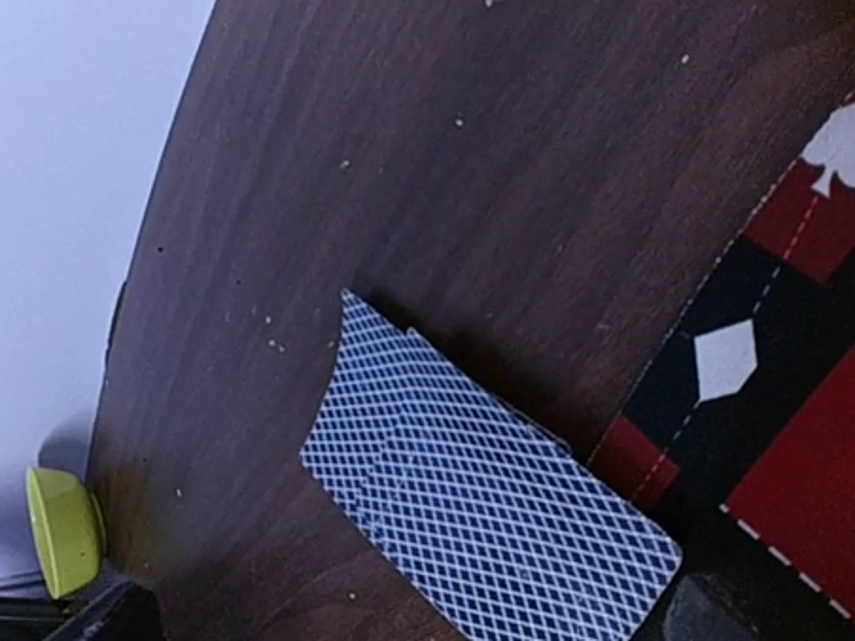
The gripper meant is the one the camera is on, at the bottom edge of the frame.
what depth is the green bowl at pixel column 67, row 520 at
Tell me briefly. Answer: Maybe 418 millimeters.
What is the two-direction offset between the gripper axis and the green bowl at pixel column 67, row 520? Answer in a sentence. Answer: Shift 259 millimeters to the left and 247 millimeters down.
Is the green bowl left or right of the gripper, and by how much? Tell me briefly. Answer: Something like 259 millimeters to the left.
